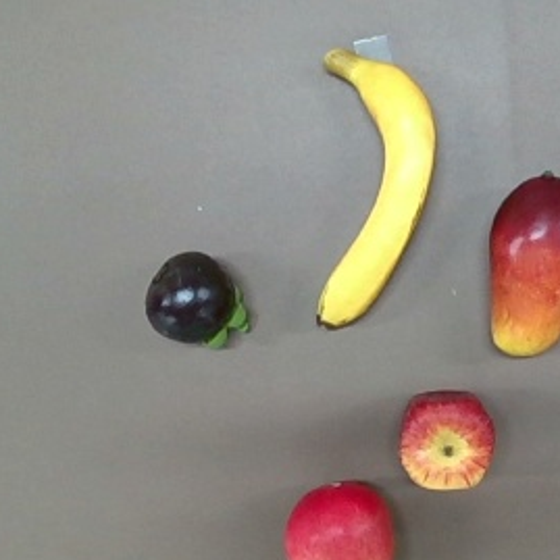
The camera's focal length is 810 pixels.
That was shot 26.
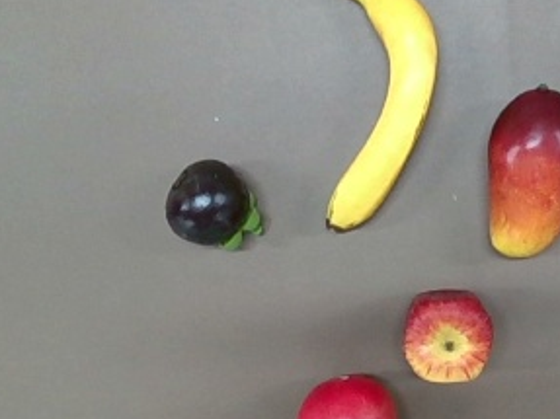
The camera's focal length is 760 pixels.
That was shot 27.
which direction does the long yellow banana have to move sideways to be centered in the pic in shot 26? left
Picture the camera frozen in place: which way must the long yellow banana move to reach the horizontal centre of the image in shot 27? left
